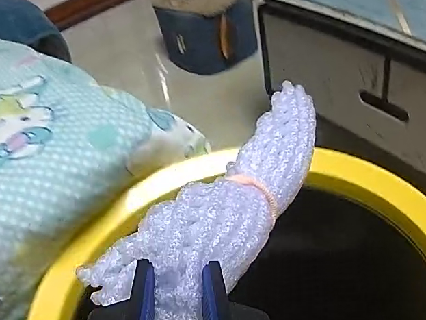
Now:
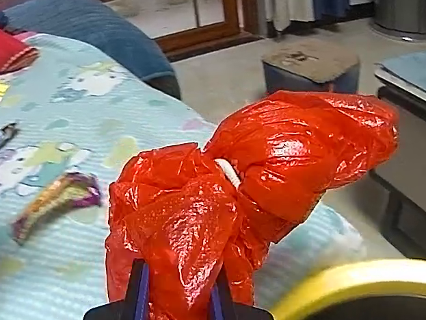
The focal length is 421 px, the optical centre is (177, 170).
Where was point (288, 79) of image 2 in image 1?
[179, 19]
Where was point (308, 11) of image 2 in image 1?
out of view
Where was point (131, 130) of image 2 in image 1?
out of view
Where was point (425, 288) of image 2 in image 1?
hidden
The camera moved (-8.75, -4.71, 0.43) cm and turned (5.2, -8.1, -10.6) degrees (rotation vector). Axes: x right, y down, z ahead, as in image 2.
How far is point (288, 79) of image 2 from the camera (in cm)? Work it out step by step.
In image 1: (179, 19)
Lens distortion: too large to triangulate
Depth by eye ≈ 127.4 cm
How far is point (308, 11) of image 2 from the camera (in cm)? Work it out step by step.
In image 1: out of view, so can't triangulate
Depth by eye ≈ 197.6 cm
